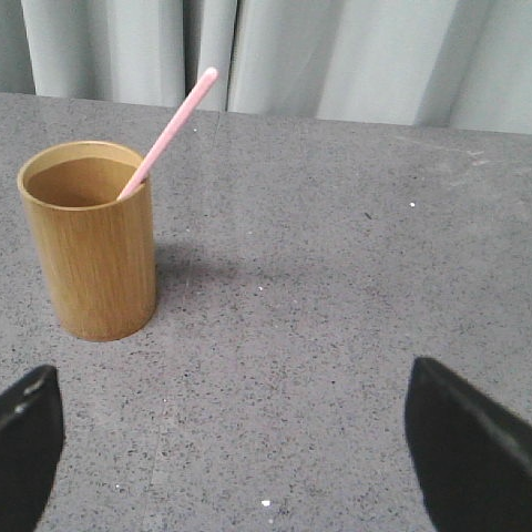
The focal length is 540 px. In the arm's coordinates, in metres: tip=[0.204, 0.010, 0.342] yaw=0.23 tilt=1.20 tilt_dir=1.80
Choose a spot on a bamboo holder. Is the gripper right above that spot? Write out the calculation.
Bamboo holder: pixel (90, 242)
Going straight down, the gripper lands: below the image
Offset right in the image ≈ -0.095 m
Offset up in the image ≈ 0.195 m
Image right, in the arm's axes = (cos(yaw), sin(yaw)) = (cos(0.23), sin(0.23)) = (0.974, 0.228)
Image up, in the arm's axes = (-sin(yaw), cos(yaw)) = (-0.228, 0.974)
Move = offset right × image right + offset up × image up = -0.095 × (0.974, 0.228) + 0.195 × (-0.228, 0.974) = (-0.137, 0.168) m
Goal = tip + move = (0.204, 0.010) + (-0.137, 0.168) = (0.067, 0.178) m
Length of the move = √((-0.137)² + 0.168²) = 0.217 m
Lined up (within 0.02 m)? 0.217 ≥ 0.02, so no
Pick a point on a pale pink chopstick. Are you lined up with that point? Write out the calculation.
Pale pink chopstick: pixel (170, 130)
Going straight down, the gripper lands: below the image
Offset right in the image ≈ -0.040 m
Offset up in the image ≈ 0.218 m
Image right, in the arm's axes = (cos(yaw), sin(yaw)) = (cos(0.23), sin(0.23)) = (0.974, 0.228)
Image up, in the arm's axes = (-sin(yaw), cos(yaw)) = (-0.228, 0.974)
Move = offset right × image right + offset up × image up = -0.040 × (0.974, 0.228) + 0.218 × (-0.228, 0.974) = (-0.089, 0.203) m
Goal = tip + move = (0.204, 0.010) + (-0.089, 0.203) = (0.115, 0.213) m
Length of the move = √((-0.089)² + 0.203²) = 0.222 m
Lined up (within 0.02 m)? 0.222 ≥ 0.02, so no
